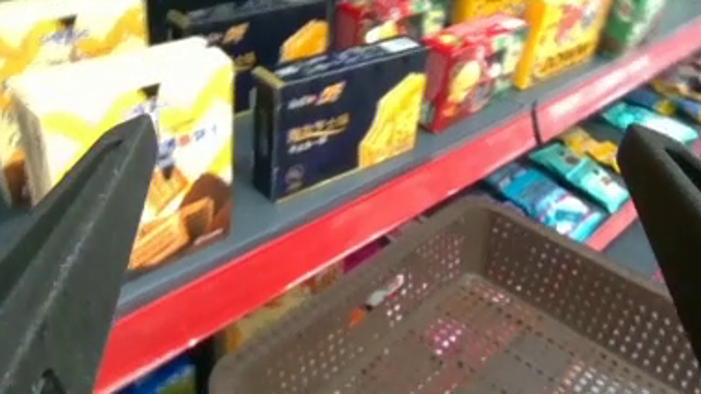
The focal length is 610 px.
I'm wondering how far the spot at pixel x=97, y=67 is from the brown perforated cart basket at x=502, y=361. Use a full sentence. As the crow flies, the brown perforated cart basket at x=502, y=361 to the spot at pixel x=97, y=67 is 40.9 cm.
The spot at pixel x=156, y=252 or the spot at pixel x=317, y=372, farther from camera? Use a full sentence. Between the spot at pixel x=156, y=252 and the spot at pixel x=317, y=372, the more distant from the lens is the spot at pixel x=317, y=372.
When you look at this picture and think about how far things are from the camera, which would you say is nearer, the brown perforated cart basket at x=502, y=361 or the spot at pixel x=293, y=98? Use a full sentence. Of the two, the brown perforated cart basket at x=502, y=361 and the spot at pixel x=293, y=98, the one nearest the camera is the spot at pixel x=293, y=98.
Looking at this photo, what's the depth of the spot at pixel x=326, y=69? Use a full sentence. Measured from the camera, the spot at pixel x=326, y=69 is 44.5 cm away.
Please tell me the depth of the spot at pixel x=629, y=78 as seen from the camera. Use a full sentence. The spot at pixel x=629, y=78 has a depth from the camera of 79.1 cm.
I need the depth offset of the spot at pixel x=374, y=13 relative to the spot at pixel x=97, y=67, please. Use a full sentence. The depth gap between the spot at pixel x=97, y=67 and the farther spot at pixel x=374, y=13 is 27.5 cm.
